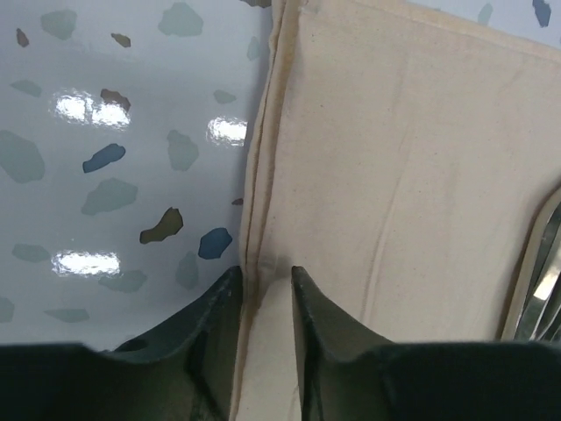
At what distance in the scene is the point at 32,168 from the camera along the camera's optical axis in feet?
0.388

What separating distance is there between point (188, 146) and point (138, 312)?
0.237ft

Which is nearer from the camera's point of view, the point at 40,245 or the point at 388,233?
the point at 40,245

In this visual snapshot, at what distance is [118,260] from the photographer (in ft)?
0.442

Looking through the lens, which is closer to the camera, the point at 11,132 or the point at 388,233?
the point at 11,132

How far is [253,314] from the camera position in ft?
0.516

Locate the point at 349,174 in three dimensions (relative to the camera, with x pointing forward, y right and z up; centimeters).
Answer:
(15.5, 2.9, 1.7)

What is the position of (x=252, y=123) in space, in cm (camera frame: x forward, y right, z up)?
(13.7, -1.3, 3.6)

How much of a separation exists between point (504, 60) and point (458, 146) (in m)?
0.046

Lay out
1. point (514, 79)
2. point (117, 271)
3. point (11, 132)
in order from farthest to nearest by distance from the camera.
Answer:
point (514, 79)
point (117, 271)
point (11, 132)

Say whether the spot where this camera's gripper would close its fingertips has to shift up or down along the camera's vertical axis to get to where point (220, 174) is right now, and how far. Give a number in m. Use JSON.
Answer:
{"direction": "up", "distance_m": 0.040}

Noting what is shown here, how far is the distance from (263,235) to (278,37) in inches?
3.15

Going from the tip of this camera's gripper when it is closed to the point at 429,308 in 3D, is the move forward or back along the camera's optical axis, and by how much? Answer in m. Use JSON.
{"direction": "forward", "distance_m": 0.043}

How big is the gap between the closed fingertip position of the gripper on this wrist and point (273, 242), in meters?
0.012

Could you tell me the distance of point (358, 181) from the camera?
6.20 inches

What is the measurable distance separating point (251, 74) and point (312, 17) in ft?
0.109

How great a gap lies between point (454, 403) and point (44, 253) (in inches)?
5.61

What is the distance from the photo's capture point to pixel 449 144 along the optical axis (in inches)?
6.57

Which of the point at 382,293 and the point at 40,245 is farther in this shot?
the point at 382,293

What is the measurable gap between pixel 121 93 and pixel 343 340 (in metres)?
0.110

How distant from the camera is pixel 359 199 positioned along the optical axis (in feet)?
0.525

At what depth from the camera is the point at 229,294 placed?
0.355 ft

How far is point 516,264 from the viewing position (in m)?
0.202

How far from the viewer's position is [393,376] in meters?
0.032

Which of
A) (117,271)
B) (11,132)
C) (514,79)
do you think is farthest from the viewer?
(514,79)

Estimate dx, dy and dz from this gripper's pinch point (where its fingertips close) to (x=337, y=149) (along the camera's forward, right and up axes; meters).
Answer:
(0.002, 0.030, 0.052)

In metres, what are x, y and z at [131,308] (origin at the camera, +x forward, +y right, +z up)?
(0.141, -0.064, -0.039)
